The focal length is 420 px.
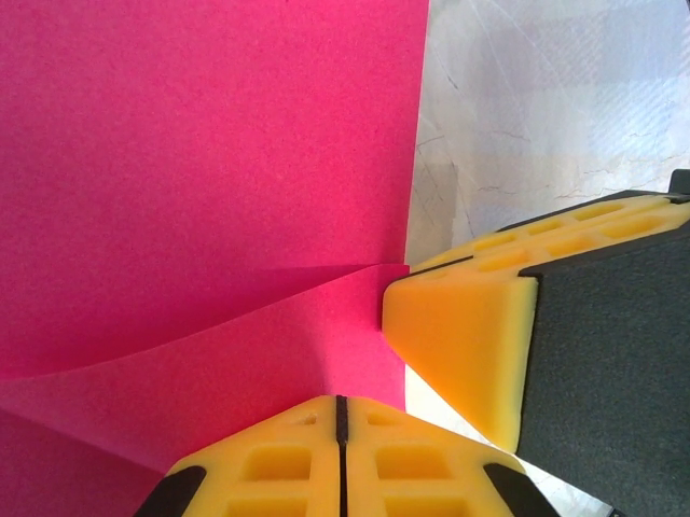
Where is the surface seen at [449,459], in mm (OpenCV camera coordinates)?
(17, 31, 64)

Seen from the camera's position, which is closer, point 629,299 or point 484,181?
point 629,299

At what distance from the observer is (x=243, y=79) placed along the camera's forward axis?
0.236ft

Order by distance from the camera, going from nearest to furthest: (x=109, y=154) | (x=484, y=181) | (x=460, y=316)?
(x=109, y=154) → (x=460, y=316) → (x=484, y=181)

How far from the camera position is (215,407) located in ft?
0.255

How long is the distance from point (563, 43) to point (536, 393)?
12.8 cm

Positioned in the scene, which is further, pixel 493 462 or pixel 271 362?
pixel 271 362

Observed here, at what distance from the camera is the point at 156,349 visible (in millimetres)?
69

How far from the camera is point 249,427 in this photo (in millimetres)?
76

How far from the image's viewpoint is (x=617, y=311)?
0.068 metres

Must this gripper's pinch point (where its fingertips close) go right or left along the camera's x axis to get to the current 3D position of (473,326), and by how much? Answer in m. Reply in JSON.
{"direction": "right", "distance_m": 0.024}

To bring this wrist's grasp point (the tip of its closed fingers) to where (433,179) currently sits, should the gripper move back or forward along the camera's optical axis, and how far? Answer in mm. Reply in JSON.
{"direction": "forward", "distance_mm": 19}

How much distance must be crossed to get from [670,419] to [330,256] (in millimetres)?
66

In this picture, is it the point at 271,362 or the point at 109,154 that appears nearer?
the point at 109,154

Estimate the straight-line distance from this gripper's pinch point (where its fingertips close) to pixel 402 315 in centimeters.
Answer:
2.7

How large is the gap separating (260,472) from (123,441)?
2.3cm

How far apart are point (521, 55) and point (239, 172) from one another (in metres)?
0.102

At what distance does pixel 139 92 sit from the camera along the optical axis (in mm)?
62

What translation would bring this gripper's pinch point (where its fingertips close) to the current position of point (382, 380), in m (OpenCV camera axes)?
(0.010, -0.004, 0.016)

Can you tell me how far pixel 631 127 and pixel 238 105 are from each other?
0.211 metres

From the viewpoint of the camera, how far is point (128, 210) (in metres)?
0.064

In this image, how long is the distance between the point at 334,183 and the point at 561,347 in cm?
5.3

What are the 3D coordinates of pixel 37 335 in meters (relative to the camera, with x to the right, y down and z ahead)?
(-0.042, 0.011, 0.059)

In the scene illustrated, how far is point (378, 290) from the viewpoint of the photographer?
102mm

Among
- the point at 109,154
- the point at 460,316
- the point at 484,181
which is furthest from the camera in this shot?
the point at 484,181

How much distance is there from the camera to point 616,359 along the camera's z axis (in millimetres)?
69

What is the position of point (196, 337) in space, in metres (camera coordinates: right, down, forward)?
(-0.025, 0.014, 0.073)
